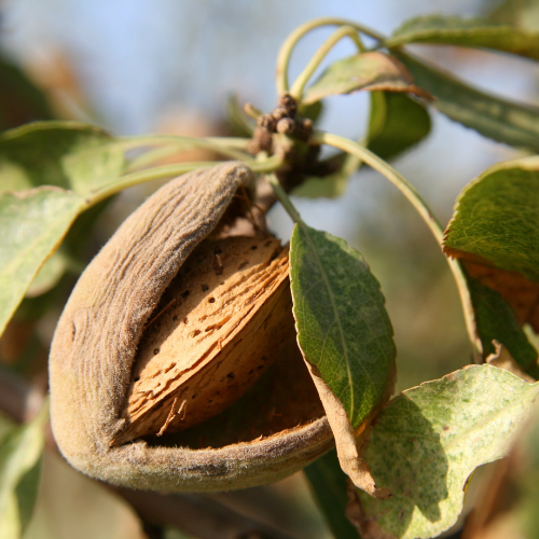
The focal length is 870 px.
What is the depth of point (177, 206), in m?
0.11
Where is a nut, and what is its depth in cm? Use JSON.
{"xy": [121, 331], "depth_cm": 10.4}
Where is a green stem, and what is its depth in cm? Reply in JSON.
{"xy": [425, 217], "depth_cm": 11.5}
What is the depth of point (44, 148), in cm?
14.0
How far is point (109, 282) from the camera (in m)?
0.11
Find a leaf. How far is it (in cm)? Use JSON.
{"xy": [342, 337], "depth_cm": 10.5}
